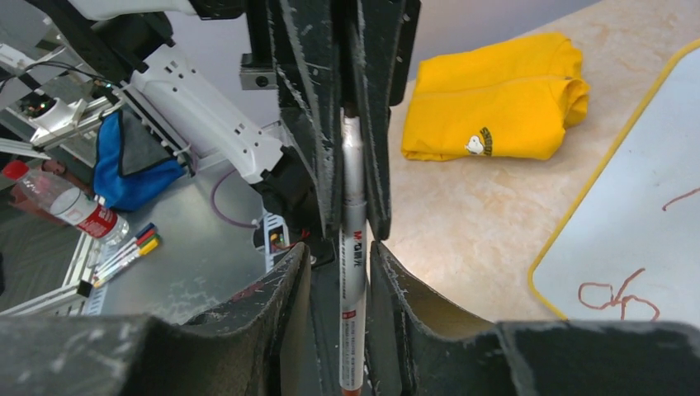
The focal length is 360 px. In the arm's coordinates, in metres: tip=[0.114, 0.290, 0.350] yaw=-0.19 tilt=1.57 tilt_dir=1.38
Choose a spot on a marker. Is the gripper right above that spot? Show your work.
Marker: at (353, 238)
Where the gripper would land: (340, 249)
Error right in the image ~ 0.012 m
Error up in the image ~ -0.011 m (measured parallel to the ground, though from here the point appears above the landing spot)
Image right, in the arm's axes = (cos(yaw), sin(yaw)) = (cos(-0.19), sin(-0.19)) = (0.982, -0.189)
Image up, in the arm's axes = (-sin(yaw), cos(yaw)) = (0.189, 0.982)
Move = error right * image right + error up * image up = 0.012 * (0.982, -0.189) + (-0.011) * (0.189, 0.982) = (0.010, -0.013) m
Goal = tip + move = (0.114, 0.290) + (0.010, -0.013) = (0.124, 0.277) m
Distance to move = sqrt(0.010**2 + (-0.013)**2) = 0.016 m
Lined up (within 0.02 m)? 0.016 < 0.02, so yes
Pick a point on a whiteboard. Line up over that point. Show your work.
Whiteboard: at (616, 271)
Where the gripper would land: (340, 249)
Error right in the image ~ 0.194 m
Error up in the image ~ 0.081 m (measured parallel to the ground, though from here the point appears below the landing spot)
Image right, in the arm's axes = (cos(yaw), sin(yaw)) = (cos(-0.19), sin(-0.19)) = (0.982, -0.189)
Image up, in the arm's axes = (-sin(yaw), cos(yaw)) = (0.189, 0.982)
Move = error right * image right + error up * image up = 0.194 * (0.982, -0.189) + 0.081 * (0.189, 0.982) = (0.206, 0.043) m
Goal = tip + move = (0.114, 0.290) + (0.206, 0.043) = (0.320, 0.333) m
Distance to move = sqrt(0.206**2 + 0.043**2) = 0.210 m
Lined up before the move (within 0.02 m)? 0.210 >= 0.02, so no
